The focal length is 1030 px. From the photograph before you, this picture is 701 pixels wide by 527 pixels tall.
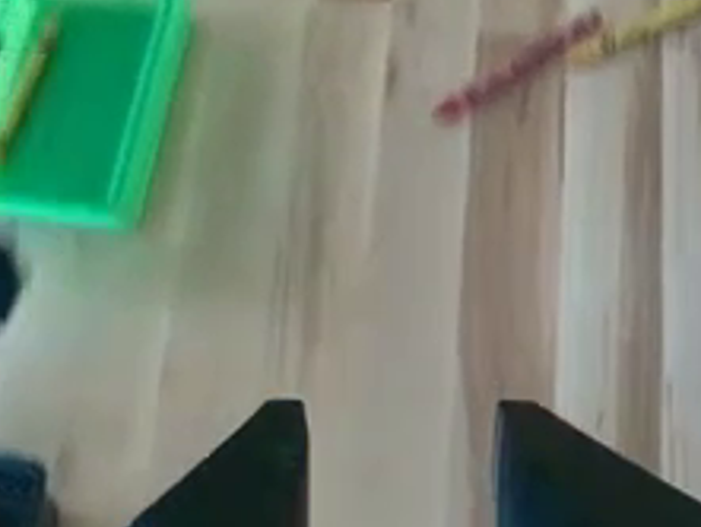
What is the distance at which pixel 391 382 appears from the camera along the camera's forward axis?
45.8cm

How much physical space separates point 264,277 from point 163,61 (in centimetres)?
11.5

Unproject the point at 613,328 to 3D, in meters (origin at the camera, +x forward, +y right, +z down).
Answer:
(0.451, 0.114, 0.028)

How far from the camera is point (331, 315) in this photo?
47.3cm

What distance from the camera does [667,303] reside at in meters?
0.451

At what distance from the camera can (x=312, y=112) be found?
0.511 meters

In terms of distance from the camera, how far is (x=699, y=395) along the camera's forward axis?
1.431ft

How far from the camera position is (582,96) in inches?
19.36

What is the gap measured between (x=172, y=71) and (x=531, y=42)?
177 millimetres

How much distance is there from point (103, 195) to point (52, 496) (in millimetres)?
148

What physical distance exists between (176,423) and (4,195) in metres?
0.131

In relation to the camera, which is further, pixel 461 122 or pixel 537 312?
pixel 461 122

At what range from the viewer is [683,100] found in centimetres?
48.3

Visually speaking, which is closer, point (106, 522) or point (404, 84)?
point (106, 522)

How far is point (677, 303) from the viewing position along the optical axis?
45.1cm

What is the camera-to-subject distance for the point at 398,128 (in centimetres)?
50.1

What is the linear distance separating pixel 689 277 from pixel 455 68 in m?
0.150

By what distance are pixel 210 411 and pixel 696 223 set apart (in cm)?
23.3

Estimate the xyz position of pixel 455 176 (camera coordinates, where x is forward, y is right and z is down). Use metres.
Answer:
(0.487, 0.049, -0.041)

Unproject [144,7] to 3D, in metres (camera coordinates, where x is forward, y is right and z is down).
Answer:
(0.539, -0.109, -0.135)

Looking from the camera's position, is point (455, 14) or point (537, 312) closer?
point (537, 312)
